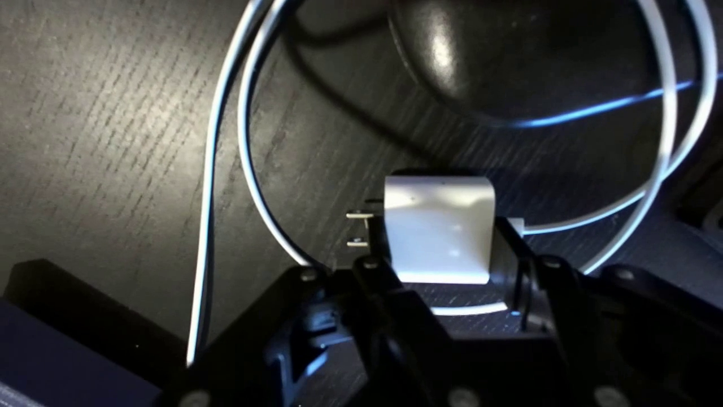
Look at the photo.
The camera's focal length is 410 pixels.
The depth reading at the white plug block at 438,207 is 6 inches.
